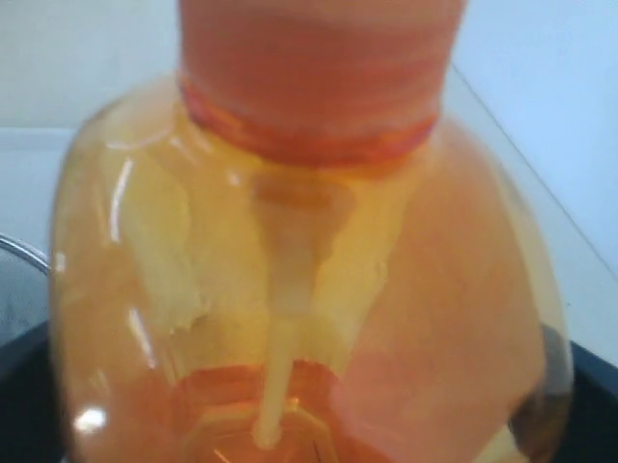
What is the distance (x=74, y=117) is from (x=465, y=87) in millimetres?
402

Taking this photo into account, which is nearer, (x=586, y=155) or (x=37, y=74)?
(x=586, y=155)

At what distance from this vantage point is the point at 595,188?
1.176 feet

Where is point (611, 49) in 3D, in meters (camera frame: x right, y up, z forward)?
(0.213, 0.113, 0.336)

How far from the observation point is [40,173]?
1.168 feet

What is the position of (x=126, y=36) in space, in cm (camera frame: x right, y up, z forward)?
(-20.2, 19.5, 53.4)

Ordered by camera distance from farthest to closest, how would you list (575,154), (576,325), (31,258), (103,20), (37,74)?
(103,20), (37,74), (575,154), (576,325), (31,258)

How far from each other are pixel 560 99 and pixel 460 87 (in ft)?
0.517

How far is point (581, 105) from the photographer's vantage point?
1.208 ft

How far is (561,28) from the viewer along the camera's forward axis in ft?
1.264

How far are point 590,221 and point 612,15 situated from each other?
147 mm

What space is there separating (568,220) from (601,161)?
2.22 inches

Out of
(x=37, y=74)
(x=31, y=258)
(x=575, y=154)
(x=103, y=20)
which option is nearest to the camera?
(x=31, y=258)

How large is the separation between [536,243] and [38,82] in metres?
0.454

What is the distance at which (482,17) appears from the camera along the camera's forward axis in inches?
19.83

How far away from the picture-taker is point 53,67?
1.534 feet

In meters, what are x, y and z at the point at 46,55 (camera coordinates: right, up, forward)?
(-0.261, 0.156, 0.481)

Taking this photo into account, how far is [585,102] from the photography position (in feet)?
1.192

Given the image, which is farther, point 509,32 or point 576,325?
point 509,32

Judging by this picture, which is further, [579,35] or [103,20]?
[103,20]

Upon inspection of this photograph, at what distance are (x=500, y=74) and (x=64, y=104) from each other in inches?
16.19

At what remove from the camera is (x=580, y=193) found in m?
0.374

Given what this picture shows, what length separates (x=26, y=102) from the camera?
41.8 cm
